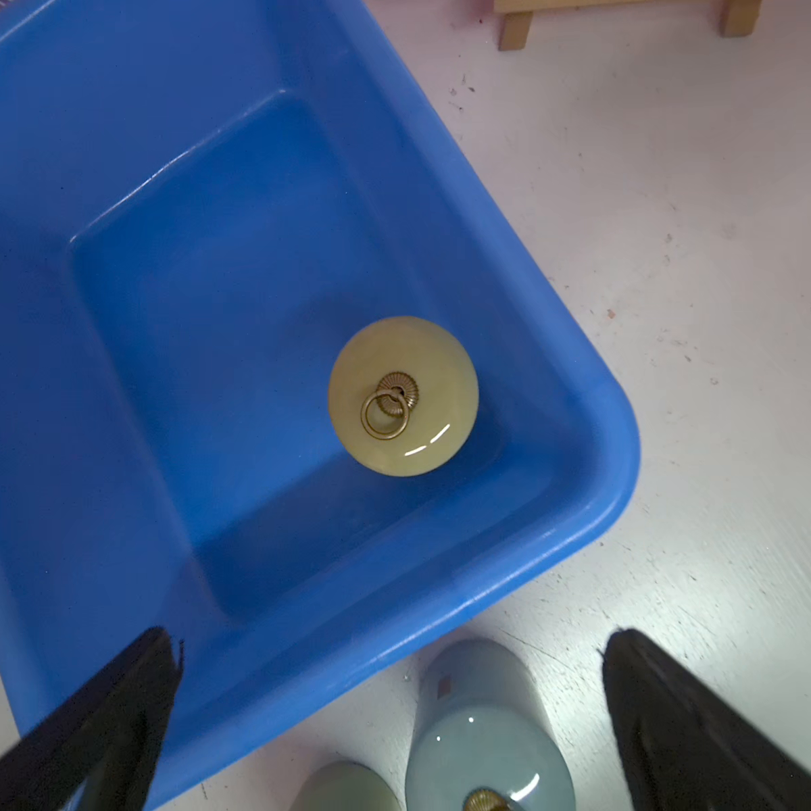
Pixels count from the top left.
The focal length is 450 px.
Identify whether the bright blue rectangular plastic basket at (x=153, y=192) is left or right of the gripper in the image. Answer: left
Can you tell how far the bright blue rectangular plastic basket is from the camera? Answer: Looks like 0.377 meters.
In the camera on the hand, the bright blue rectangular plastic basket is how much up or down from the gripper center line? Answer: Estimate: 0.061 meters up.
